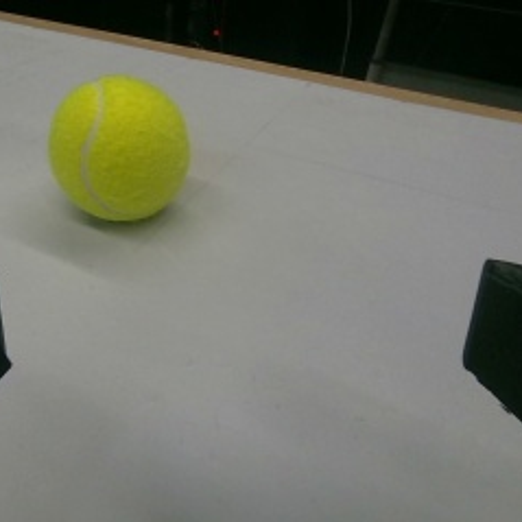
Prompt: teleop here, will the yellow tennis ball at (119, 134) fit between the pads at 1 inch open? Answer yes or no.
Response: no

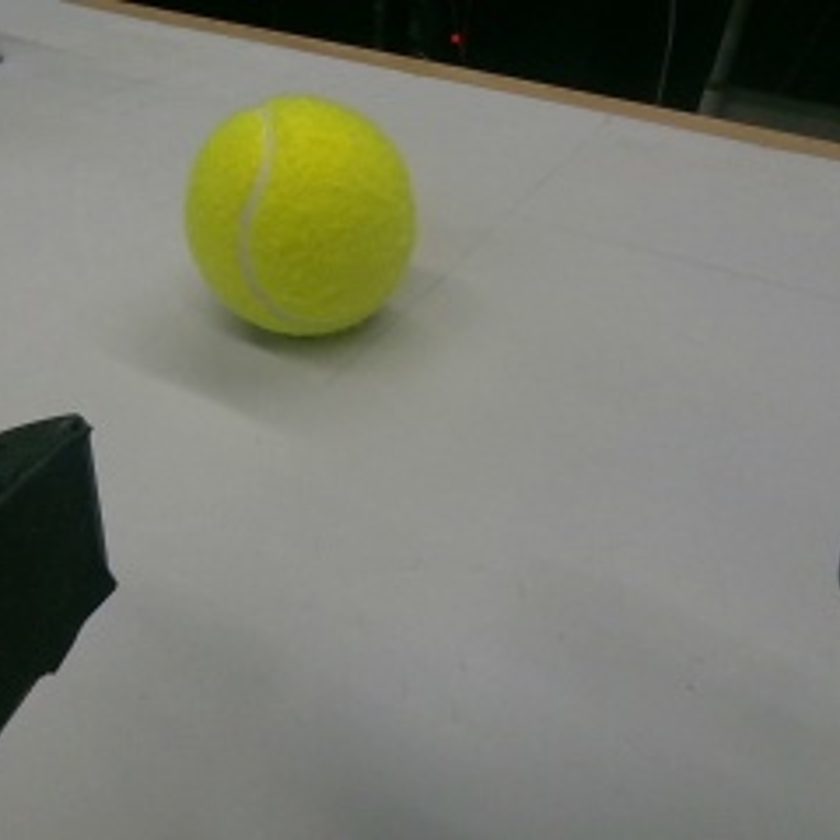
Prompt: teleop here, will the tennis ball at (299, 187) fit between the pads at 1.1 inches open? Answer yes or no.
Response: no

